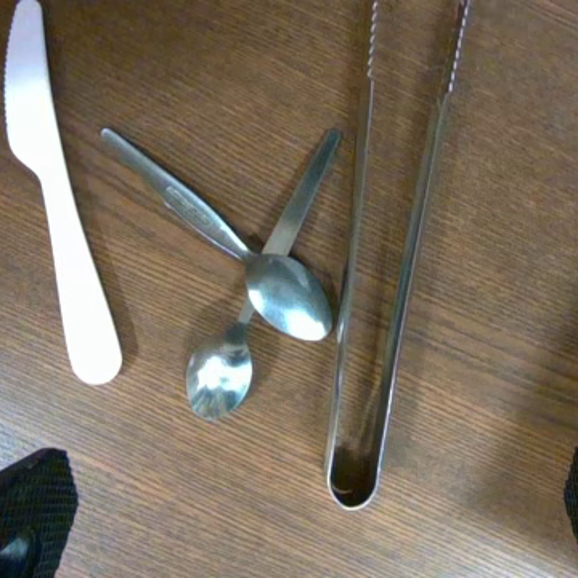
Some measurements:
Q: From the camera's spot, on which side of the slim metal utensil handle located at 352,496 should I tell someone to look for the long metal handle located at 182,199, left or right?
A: left
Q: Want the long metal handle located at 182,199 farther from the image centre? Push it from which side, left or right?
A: right
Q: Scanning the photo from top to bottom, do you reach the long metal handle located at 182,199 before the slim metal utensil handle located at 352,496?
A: yes
